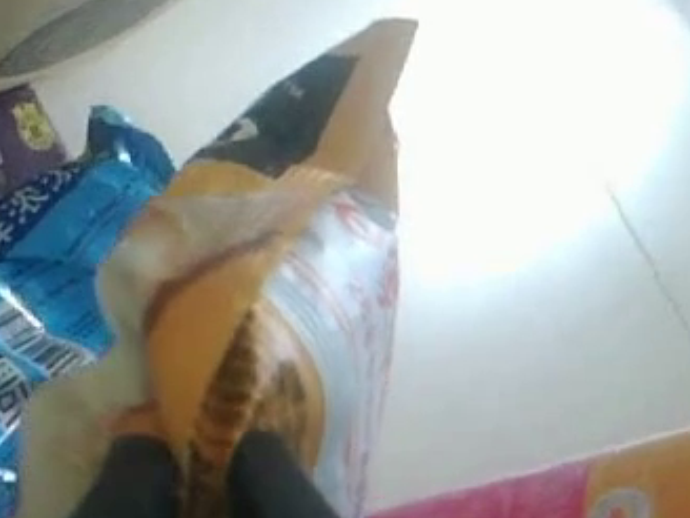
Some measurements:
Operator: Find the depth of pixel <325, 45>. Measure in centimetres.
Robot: About 56.6 centimetres.
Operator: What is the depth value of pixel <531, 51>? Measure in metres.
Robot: About 0.761 metres.
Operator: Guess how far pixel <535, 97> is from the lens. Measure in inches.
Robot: About 29.0 inches.
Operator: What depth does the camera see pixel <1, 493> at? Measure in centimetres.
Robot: About 24.8 centimetres.
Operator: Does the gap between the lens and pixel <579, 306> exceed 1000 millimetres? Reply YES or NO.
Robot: NO.
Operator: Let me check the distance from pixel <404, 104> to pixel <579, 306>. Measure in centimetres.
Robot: About 17.1 centimetres.
